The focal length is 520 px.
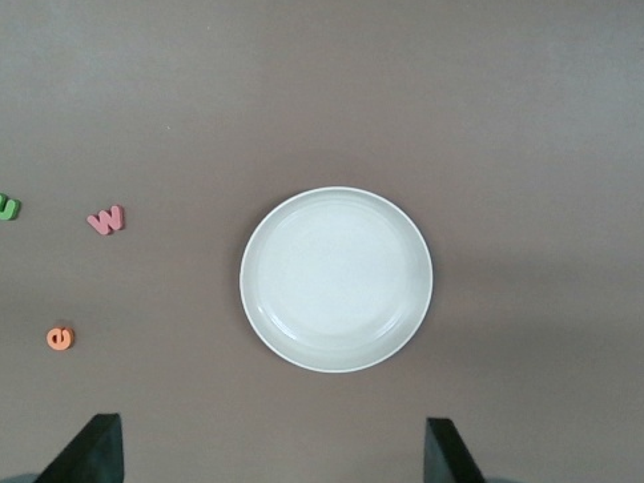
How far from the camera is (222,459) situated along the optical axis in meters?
0.593

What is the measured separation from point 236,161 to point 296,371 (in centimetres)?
24.0

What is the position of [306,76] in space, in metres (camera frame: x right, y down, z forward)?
(-0.015, -0.165, 0.514)

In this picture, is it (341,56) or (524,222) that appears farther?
(524,222)

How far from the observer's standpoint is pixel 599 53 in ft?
1.700

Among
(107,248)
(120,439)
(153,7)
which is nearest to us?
(120,439)

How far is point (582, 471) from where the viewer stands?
606mm

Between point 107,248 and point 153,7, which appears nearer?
point 153,7

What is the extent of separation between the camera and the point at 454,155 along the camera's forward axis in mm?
533

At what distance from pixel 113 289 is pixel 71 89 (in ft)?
0.690

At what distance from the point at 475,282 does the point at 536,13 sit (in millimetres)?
278

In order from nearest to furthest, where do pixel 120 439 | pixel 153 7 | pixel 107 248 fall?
1. pixel 120 439
2. pixel 153 7
3. pixel 107 248

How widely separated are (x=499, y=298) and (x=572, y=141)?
18.1 centimetres

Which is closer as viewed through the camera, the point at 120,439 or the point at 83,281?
the point at 120,439

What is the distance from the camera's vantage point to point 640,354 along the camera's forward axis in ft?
1.904

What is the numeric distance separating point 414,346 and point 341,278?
11.4 cm

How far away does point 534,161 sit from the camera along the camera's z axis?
0.537 metres

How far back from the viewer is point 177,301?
21.85 inches

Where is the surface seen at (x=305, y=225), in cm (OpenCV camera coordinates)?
(-1.7, -1.7, 53.7)

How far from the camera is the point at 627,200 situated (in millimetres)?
547

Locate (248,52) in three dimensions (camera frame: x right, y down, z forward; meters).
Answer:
(-0.073, -0.187, 0.508)

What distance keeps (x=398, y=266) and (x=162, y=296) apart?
25.5 cm

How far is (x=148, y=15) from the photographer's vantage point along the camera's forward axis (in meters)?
0.499
